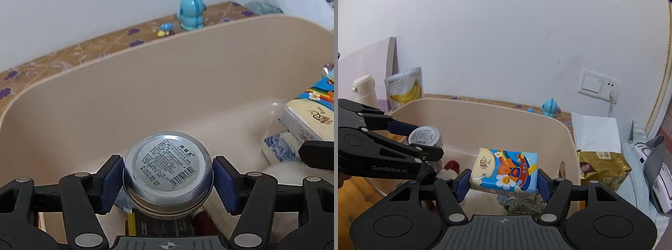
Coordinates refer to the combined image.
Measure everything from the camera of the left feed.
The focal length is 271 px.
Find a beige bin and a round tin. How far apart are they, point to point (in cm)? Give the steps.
Beige bin: pixel (82, 92), depth ~ 21.2 cm
Round tin: pixel (167, 171), depth ~ 13.2 cm
Gap across the image ~ 8.0 cm
Depth gap = 21.2 - 13.2 = 8.0 cm
Straight-line distance = sqrt(gap across the image**2 + depth gap**2) = sqrt(8.0**2 + 8.0**2) = 11.3 cm
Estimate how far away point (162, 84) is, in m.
0.243
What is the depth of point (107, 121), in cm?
23.8
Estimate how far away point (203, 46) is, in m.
0.241
